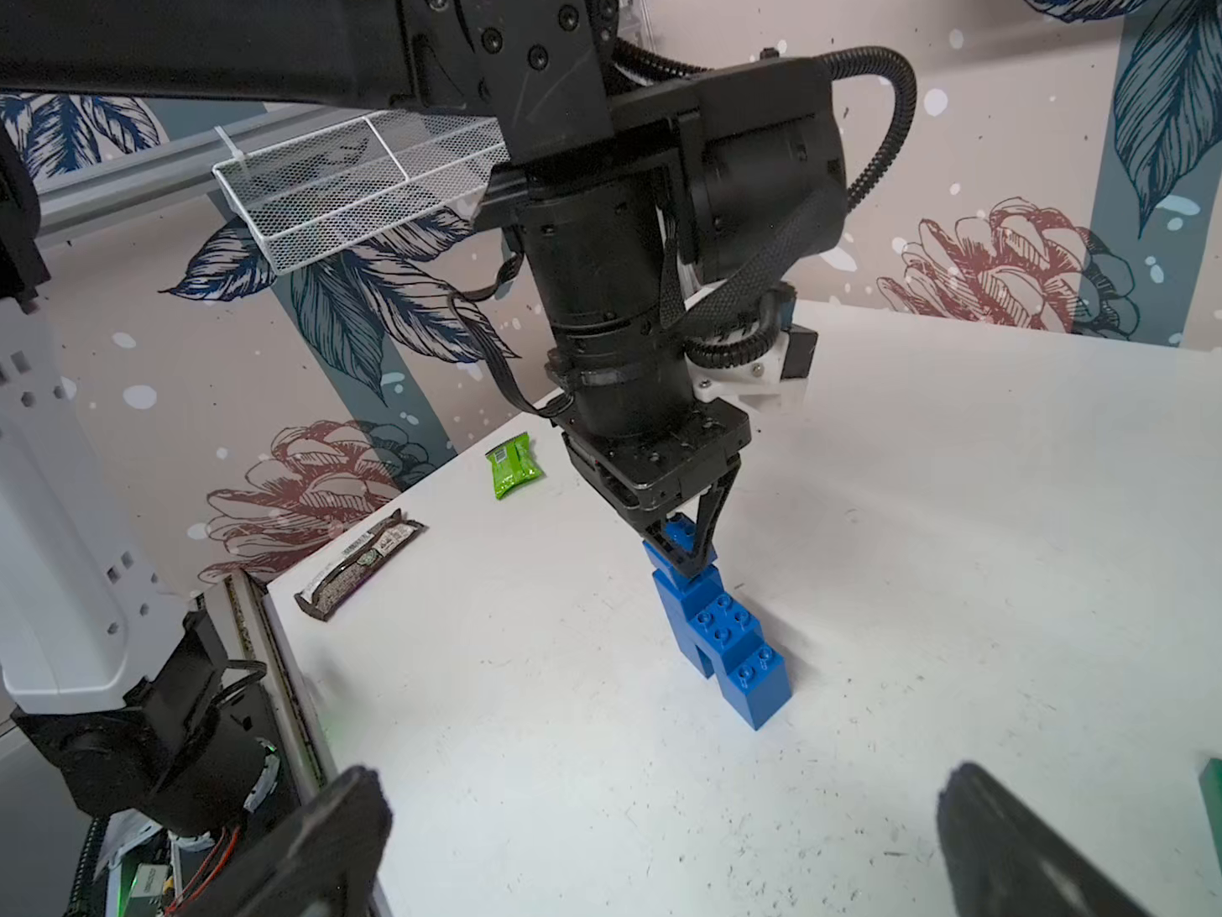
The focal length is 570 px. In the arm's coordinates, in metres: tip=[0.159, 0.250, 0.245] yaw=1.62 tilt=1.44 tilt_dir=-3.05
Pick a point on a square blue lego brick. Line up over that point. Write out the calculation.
Square blue lego brick: pixel (759, 684)
Going straight down, the gripper lands: below the picture
Error right in the picture ≈ 0.003 m
Error up in the picture ≈ 0.156 m
Picture right, in the arm's axes = (cos(yaw), sin(yaw)) = (cos(1.62), sin(1.62)) = (-0.049, 0.999)
Picture up, in the arm's axes = (-sin(yaw), cos(yaw)) = (-0.999, -0.049)
Move = error right * picture right + error up * picture up = 0.003 * (-0.049, 0.999) + 0.156 * (-0.999, -0.049) = (-0.156, -0.005) m
Target = tip + move = (0.159, 0.250) + (-0.156, -0.005) = (0.003, 0.245) m
Distance to move = sqrt((-0.156)^2 + (-0.005)^2) = 0.156 m
Lined up already (within 0.02 m)? 0.156 >= 0.02, so no
